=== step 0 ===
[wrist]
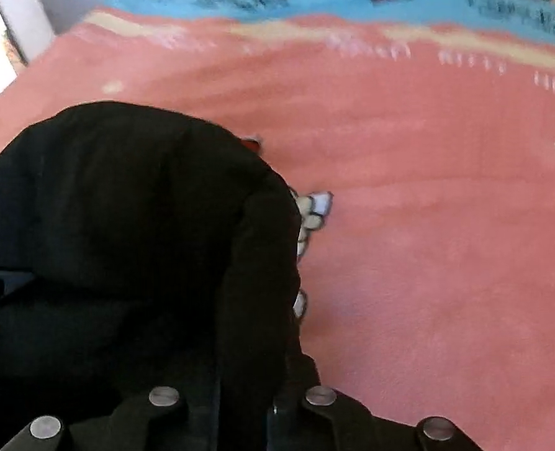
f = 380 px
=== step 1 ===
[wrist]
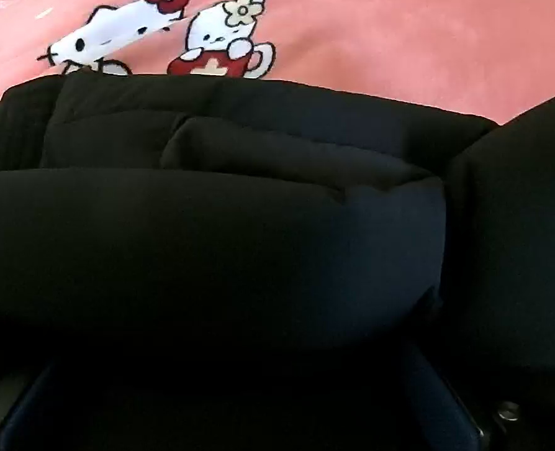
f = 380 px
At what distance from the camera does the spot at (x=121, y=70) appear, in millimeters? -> about 279 mm
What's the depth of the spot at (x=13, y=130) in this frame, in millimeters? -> about 119 mm
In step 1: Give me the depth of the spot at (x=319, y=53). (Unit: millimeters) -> about 252 mm
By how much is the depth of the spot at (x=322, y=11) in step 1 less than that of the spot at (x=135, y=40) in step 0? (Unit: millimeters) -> 271 mm
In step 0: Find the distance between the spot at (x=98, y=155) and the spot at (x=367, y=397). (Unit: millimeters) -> about 193 mm
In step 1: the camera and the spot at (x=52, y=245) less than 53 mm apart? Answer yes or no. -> no
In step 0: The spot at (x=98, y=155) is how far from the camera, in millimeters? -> about 152 mm
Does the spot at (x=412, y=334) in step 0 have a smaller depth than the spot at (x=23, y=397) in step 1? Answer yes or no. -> no
